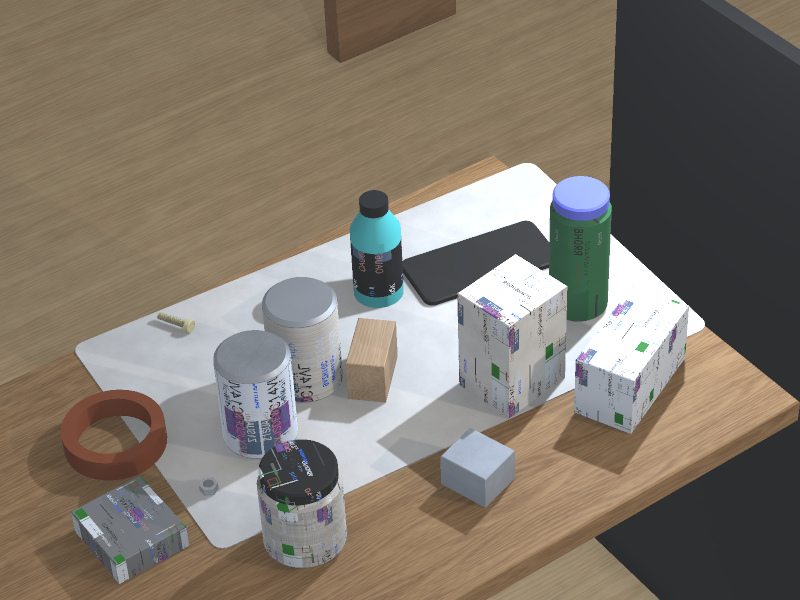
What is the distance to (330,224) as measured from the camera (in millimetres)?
3517

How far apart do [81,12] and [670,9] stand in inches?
79.10

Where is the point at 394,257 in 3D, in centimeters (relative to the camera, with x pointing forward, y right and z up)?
(212.3, -0.6, 4.4)

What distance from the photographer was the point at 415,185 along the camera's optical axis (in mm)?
3589

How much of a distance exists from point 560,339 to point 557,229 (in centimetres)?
11.4

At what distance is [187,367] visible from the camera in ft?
6.89

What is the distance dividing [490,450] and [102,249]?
1.67m

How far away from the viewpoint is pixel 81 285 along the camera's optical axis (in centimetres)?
342.0

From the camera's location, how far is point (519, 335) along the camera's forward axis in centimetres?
196.7

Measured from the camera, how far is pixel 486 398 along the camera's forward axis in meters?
2.04

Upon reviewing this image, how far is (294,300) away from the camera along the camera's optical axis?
6.583 feet

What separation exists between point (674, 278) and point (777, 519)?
0.33 m

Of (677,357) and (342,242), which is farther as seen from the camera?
(342,242)

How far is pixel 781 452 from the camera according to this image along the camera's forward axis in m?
2.45

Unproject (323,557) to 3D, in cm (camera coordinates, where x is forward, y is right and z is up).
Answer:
(188.3, -7.0, -23.7)

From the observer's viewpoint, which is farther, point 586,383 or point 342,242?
point 342,242

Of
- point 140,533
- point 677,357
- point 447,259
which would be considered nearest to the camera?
point 140,533
